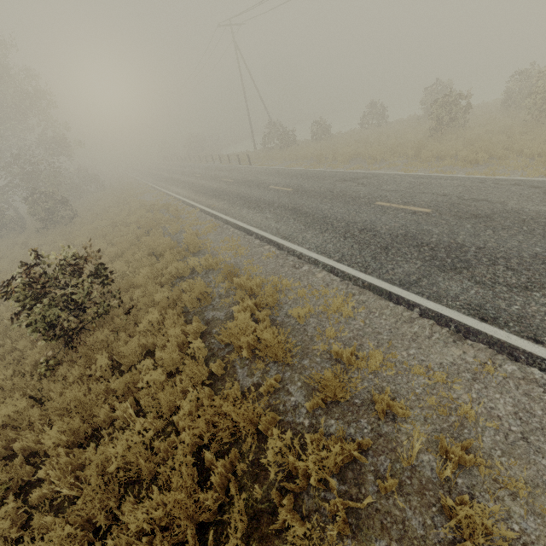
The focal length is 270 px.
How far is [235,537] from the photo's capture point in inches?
122

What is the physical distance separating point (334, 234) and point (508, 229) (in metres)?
4.19

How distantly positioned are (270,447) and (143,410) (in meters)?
2.93

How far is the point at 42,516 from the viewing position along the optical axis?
3633 mm

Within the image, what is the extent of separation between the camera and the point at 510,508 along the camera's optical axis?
278 cm

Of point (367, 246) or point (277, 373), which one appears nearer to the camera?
point (277, 373)

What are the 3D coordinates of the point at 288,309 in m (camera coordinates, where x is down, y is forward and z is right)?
(0.84, 6.30, 0.36)

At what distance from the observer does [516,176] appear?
953 centimetres

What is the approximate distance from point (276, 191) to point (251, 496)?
42.4 ft

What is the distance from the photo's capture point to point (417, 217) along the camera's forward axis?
8070 millimetres

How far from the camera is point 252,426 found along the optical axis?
13.5 ft

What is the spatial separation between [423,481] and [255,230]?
8.82m

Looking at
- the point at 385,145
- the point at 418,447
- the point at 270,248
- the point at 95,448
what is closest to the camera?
the point at 418,447

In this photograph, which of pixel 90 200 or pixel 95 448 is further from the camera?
pixel 90 200

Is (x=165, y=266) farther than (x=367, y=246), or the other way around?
(x=165, y=266)

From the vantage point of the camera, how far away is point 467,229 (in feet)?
22.6

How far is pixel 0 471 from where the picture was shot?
4.14 metres

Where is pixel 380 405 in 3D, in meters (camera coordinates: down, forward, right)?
(1.89, 3.90, 1.53)

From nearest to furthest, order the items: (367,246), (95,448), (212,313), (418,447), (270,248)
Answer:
(418,447), (95,448), (212,313), (367,246), (270,248)

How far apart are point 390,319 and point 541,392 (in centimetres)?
222

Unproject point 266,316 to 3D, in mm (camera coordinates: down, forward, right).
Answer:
(965, 6113, -143)

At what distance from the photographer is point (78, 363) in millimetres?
5867
